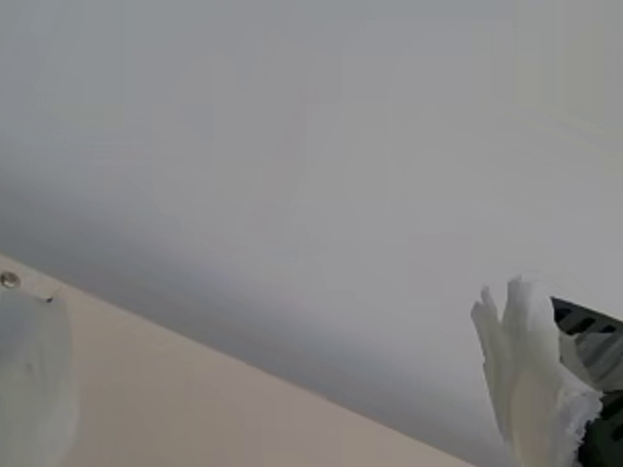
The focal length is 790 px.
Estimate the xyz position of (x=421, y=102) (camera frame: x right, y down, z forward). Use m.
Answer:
(0.074, -0.087, 0.543)

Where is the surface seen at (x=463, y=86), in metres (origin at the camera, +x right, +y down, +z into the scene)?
(0.101, -0.097, 0.534)

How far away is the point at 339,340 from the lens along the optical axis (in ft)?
2.242

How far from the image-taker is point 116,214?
604 mm

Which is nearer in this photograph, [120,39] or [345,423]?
[120,39]

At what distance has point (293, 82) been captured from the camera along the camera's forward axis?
0.537 metres

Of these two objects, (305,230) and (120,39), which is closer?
(120,39)

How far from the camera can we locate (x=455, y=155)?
0.568 m

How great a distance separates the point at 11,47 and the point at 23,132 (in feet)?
0.204

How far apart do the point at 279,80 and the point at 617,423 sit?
46.4 centimetres

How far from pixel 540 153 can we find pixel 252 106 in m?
0.205

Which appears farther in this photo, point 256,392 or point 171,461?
point 256,392

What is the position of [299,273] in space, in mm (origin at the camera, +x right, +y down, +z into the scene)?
(-9, 33, 637)

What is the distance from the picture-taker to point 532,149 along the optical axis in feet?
1.845

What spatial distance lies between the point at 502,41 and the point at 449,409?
36.4 centimetres

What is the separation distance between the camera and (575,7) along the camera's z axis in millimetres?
500

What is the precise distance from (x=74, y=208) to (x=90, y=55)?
12.4cm

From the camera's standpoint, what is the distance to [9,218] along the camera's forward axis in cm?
60.6

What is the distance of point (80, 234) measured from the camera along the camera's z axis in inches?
24.26

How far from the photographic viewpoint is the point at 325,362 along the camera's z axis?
0.699m

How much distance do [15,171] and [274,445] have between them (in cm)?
27.9
